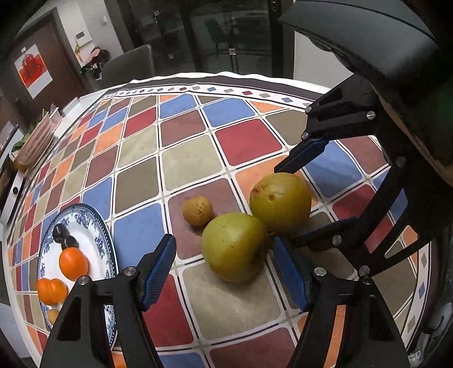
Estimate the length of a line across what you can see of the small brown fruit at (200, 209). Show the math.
Actual span ≈ 2.7 cm
Opposite edges: (183, 218), (211, 204)
Apparent span = √((211 - 183)² + (218 - 204)²) = 31 px
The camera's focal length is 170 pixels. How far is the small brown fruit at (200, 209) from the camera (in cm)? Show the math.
Depth = focal length × actual span / apparent span = 170 × 2.7 / 31 = 14.8 cm
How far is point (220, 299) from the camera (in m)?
0.12
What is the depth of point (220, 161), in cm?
19.4
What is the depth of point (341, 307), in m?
0.10
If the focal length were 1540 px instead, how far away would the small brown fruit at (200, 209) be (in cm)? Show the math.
Depth = focal length × actual span / apparent span = 1540 × 2.7 / 31 = 134.1 cm
